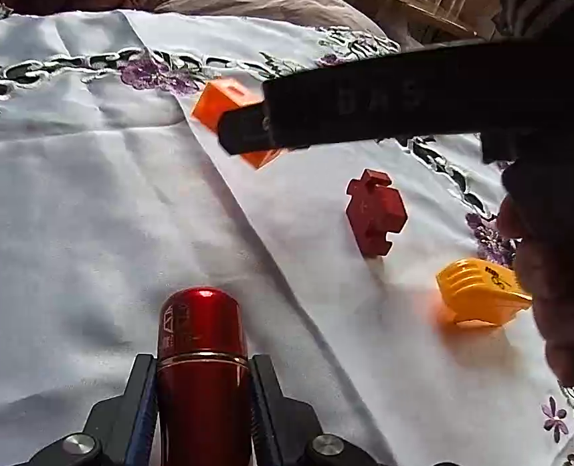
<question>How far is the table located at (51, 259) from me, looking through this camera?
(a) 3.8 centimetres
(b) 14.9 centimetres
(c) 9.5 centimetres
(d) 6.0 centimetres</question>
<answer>(b) 14.9 centimetres</answer>
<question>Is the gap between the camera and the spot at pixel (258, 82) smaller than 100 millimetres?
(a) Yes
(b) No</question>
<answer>(b) No</answer>
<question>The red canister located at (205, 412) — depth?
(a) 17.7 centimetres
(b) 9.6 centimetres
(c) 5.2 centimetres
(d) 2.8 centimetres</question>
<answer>(b) 9.6 centimetres</answer>
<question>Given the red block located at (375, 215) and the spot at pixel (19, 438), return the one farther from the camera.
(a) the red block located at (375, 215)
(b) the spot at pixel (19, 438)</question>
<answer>(a) the red block located at (375, 215)</answer>
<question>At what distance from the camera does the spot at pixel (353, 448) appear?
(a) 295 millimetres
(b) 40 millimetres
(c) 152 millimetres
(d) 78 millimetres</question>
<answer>(d) 78 millimetres</answer>
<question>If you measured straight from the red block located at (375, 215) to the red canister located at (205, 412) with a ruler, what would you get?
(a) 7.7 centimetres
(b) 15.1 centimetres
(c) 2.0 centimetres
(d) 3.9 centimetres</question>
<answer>(b) 15.1 centimetres</answer>
